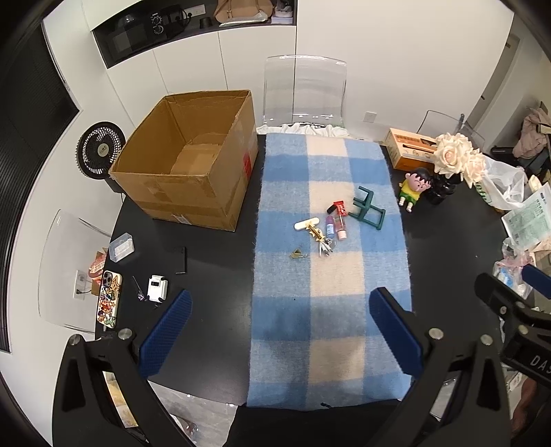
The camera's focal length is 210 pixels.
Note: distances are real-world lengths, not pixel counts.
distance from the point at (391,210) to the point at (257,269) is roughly 389 millimeters
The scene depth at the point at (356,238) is 494 millimeters.
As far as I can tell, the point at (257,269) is 465 millimeters from the camera.
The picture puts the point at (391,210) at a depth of 526 millimeters.
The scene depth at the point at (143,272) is 461 millimeters.
